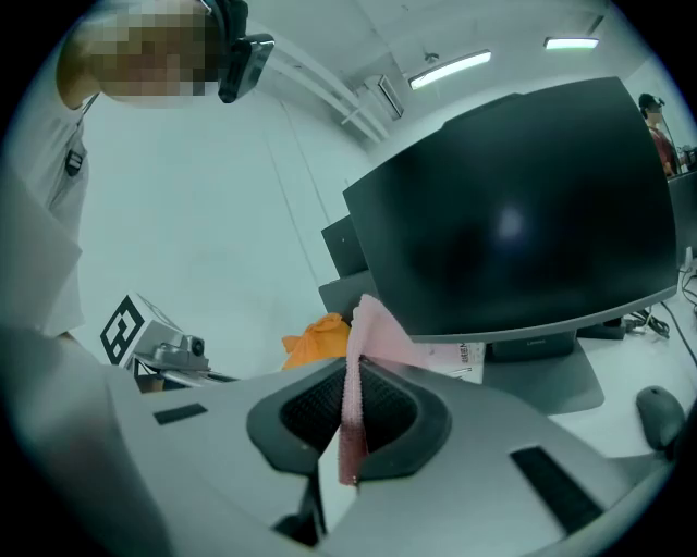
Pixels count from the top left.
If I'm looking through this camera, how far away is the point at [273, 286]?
Roughly 73.5 cm.

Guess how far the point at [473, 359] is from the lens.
Roughly 28.2 cm.

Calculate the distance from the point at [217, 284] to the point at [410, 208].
Roughly 70.0 cm.

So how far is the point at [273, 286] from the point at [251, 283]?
Roughly 11.1 cm.

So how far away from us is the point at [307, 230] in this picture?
Roughly 99.4 cm.

